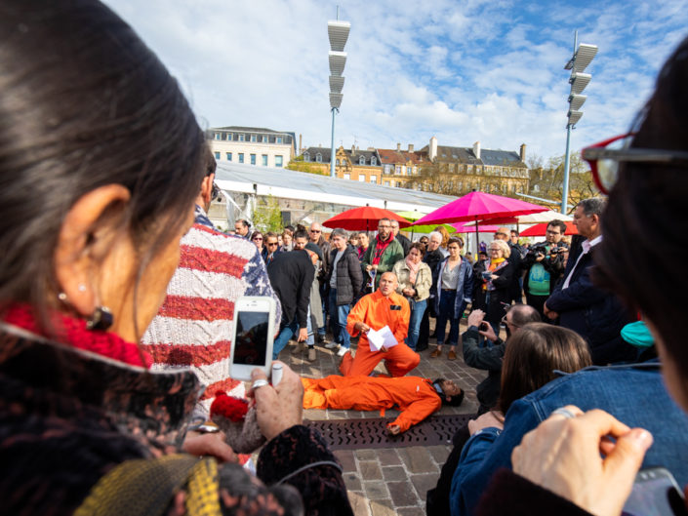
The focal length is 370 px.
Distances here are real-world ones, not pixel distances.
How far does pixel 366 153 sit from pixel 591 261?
70874mm

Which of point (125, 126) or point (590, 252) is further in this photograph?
point (590, 252)

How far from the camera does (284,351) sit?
6.58 metres

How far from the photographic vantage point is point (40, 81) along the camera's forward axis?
490mm

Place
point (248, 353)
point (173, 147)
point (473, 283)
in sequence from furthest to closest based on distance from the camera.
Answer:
point (473, 283) → point (248, 353) → point (173, 147)

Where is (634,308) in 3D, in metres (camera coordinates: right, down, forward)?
(0.48, 0.08, 0.62)

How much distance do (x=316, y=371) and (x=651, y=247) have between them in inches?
214

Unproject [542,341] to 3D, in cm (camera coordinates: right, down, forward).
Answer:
(90, 38, 170)

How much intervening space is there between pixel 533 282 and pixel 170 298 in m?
5.63

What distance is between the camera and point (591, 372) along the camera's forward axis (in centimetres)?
104

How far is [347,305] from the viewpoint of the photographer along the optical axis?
21.4ft

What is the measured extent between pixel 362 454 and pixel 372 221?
6.43m

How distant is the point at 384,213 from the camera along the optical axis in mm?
8352

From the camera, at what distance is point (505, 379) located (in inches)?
69.2

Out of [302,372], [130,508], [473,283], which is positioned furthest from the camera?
[473,283]

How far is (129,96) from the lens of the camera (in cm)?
60

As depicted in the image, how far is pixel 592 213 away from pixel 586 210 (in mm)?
86

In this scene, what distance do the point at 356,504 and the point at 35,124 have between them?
310cm

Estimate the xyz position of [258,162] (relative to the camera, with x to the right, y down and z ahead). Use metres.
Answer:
(-14.85, -16.54, 64.62)

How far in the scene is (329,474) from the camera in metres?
0.85

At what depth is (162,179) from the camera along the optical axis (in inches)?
26.0

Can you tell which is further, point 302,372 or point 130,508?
point 302,372
